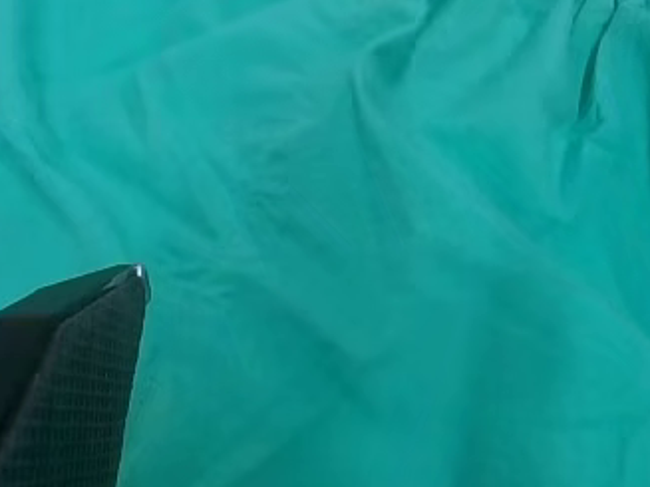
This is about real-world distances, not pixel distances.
Q: What distance separates the spot at pixel (x=241, y=10) from the spot at pixel (x=249, y=283)? Answer in a sentence.
A: A string stretched from the spot at pixel (x=241, y=10) to the spot at pixel (x=249, y=283) would measure 10.8 centimeters.
Q: Find the depth of the spot at pixel (x=205, y=249). Answer in a sentence.
A: The distance from the camera to the spot at pixel (x=205, y=249) is 20.4 centimeters.
Q: how far away is the spot at pixel (x=366, y=442) from the camera in this shot
Answer in a sentence.
A: The depth at the spot at pixel (x=366, y=442) is 17.4 centimeters.
Q: how far between the spot at pixel (x=541, y=251) and the spot at pixel (x=42, y=108)
Answer in a sentence.
A: In the real scene, the spot at pixel (x=541, y=251) and the spot at pixel (x=42, y=108) are separated by 15.4 centimeters, point to point.
Q: Please report the distance between the lens and the spot at pixel (x=641, y=263). Answer in a sentence.
A: The camera sees the spot at pixel (x=641, y=263) at a depth of 20.6 centimeters.
Q: Looking at this photo, what's the depth of the spot at pixel (x=42, y=108)? Answer in a sentence.
A: The camera is separated from the spot at pixel (x=42, y=108) by 24.1 centimeters.
